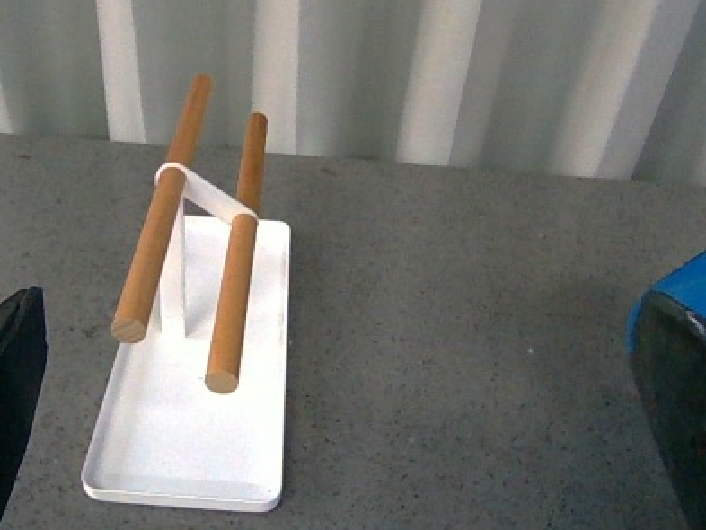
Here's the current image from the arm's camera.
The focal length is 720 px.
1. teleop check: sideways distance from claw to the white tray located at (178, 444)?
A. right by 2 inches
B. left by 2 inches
B.
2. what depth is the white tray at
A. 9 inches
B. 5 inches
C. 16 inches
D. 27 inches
C.
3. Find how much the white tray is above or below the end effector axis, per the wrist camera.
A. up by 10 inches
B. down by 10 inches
B.
